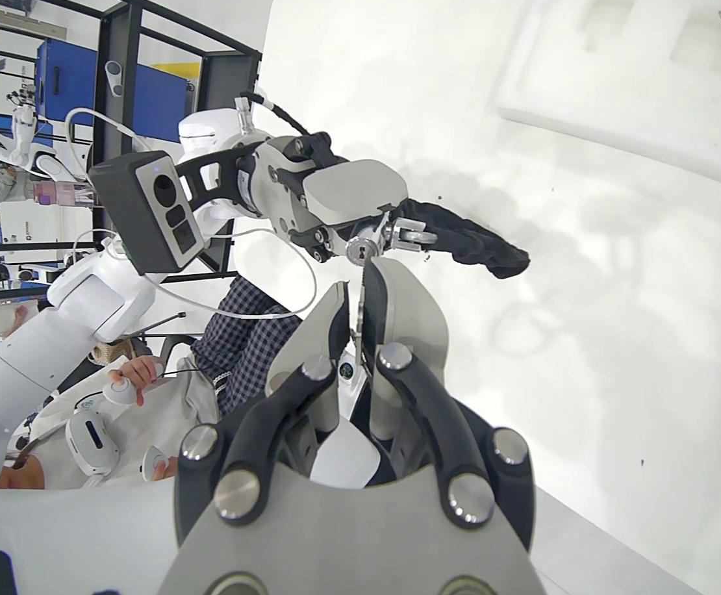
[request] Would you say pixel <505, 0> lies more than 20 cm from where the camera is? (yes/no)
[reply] yes
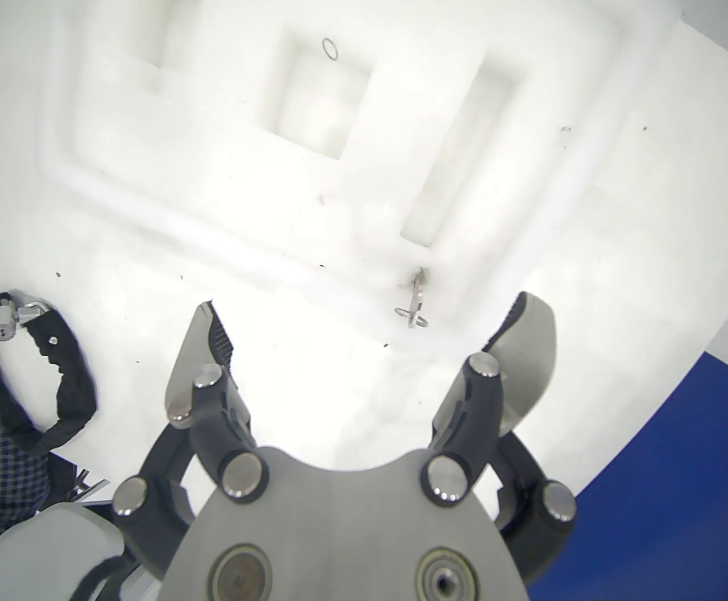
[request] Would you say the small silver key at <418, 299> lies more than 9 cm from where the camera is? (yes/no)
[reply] yes
